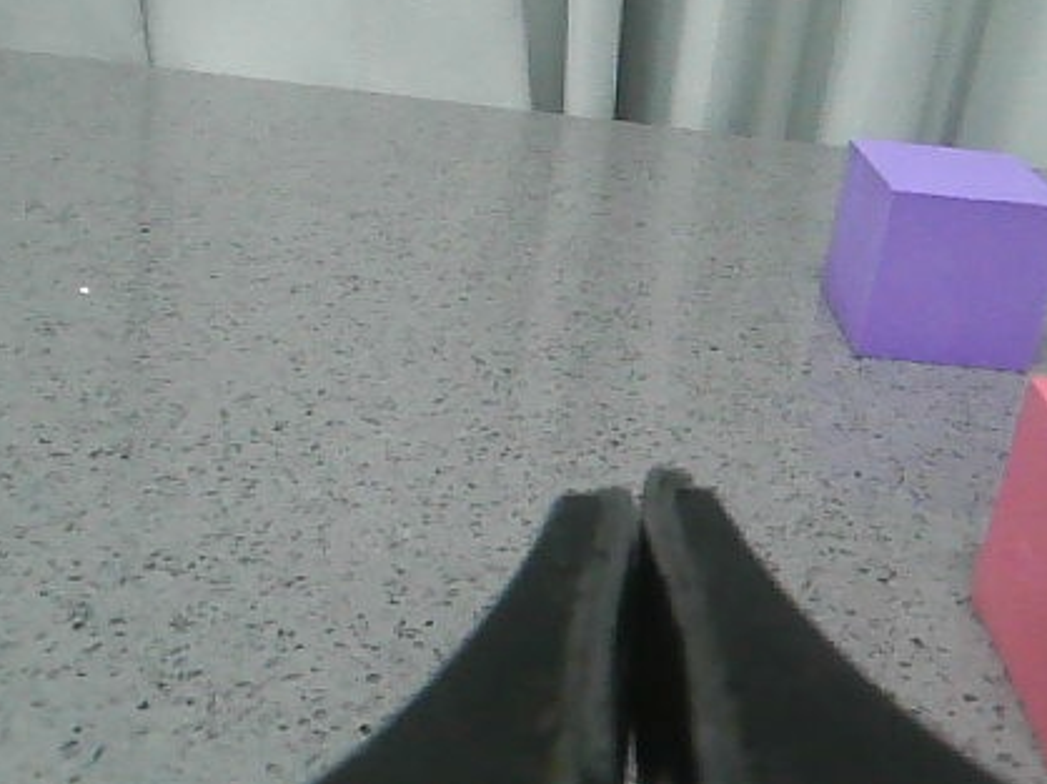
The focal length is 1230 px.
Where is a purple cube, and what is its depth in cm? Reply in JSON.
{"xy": [950, 234], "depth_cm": 39.9}
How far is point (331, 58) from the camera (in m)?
0.64
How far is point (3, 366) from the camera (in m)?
0.34
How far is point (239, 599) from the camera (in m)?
0.26
